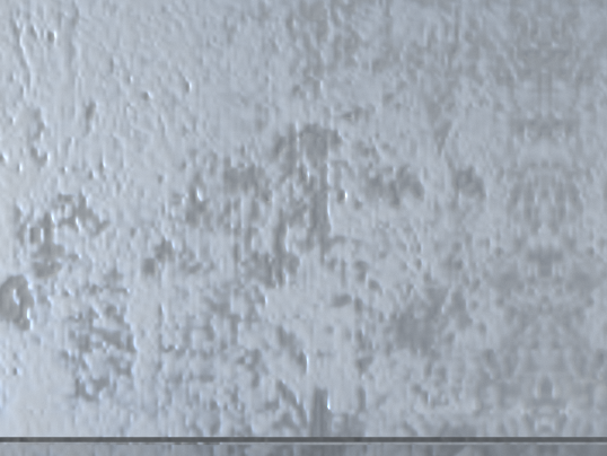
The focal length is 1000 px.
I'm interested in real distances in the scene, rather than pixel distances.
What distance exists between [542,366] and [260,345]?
7.1 inches

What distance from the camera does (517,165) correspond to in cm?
65

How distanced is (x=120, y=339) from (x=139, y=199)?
0.09 metres

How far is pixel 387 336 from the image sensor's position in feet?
2.12

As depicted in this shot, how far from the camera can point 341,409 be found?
644 mm

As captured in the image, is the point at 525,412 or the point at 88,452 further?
the point at 525,412

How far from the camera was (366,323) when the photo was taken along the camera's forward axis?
25.4 inches

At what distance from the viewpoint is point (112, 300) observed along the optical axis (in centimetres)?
63

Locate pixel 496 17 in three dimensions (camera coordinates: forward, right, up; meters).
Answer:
(0.65, 0.12, 0.13)

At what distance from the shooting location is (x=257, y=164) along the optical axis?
0.64 m

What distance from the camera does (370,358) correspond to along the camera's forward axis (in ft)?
2.12

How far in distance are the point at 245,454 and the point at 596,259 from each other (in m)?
0.31

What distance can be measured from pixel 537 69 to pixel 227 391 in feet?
0.93

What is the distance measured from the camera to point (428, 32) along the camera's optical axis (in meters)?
0.64

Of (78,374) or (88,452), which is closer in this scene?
(88,452)

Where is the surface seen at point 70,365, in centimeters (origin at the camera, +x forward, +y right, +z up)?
(63, -15, -9)

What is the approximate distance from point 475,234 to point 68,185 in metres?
0.26

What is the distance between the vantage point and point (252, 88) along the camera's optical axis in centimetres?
63

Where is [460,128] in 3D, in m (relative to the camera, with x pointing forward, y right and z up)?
(0.65, 0.10, 0.06)

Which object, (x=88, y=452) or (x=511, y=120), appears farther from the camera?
(x=511, y=120)

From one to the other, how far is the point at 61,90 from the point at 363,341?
0.82 ft
